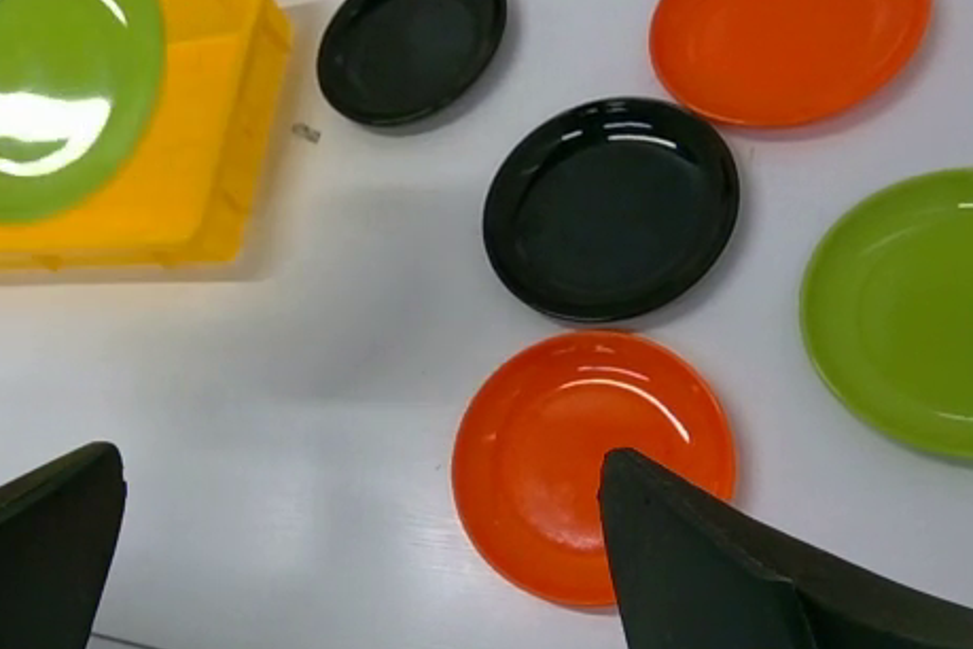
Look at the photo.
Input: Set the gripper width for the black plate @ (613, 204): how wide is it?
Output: 14.9 cm.
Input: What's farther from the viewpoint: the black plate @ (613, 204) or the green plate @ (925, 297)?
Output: The black plate.
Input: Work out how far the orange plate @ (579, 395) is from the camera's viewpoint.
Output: 47.5 cm.
